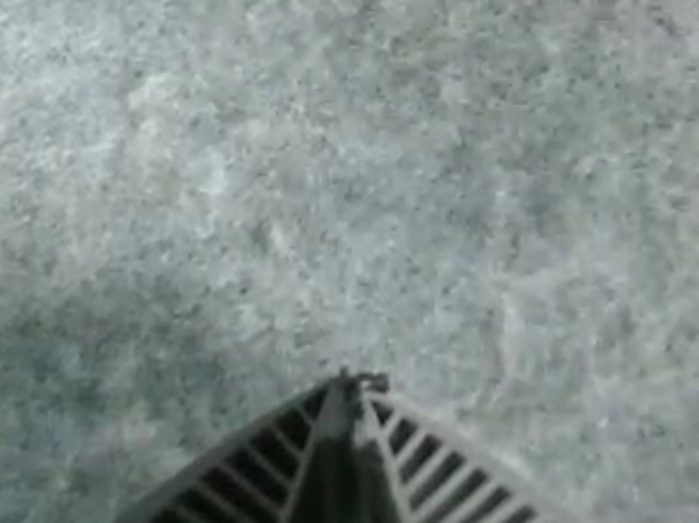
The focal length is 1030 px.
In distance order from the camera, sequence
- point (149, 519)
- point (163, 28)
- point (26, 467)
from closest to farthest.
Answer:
point (149, 519) < point (26, 467) < point (163, 28)

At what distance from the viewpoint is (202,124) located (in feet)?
0.584

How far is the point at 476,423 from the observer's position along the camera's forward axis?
0.165 m

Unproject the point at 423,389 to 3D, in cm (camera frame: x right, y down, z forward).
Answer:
(1.2, 2.1, 16.6)

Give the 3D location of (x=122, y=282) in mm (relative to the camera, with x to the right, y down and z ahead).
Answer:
(-37, 3, 170)

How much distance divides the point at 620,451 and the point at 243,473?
0.248 feet

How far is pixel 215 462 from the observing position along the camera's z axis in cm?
11.2

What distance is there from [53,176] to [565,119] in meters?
0.088

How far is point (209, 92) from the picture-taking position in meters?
0.180

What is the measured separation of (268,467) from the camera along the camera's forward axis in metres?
0.113

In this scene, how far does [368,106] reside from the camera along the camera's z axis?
0.180 meters

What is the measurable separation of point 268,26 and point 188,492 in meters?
0.101

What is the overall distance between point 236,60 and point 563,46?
5.9 cm

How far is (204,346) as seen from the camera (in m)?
0.167

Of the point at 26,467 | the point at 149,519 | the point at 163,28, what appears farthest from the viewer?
the point at 163,28

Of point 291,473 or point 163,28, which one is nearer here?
point 291,473

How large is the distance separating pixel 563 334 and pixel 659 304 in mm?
18

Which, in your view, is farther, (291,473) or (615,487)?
(615,487)

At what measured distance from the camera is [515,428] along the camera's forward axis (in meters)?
0.165

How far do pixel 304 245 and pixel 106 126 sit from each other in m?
0.039

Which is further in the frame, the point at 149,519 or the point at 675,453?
the point at 675,453

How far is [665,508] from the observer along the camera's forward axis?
163 mm

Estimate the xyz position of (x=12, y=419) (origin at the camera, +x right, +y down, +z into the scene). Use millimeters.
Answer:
(-52, 24, 163)
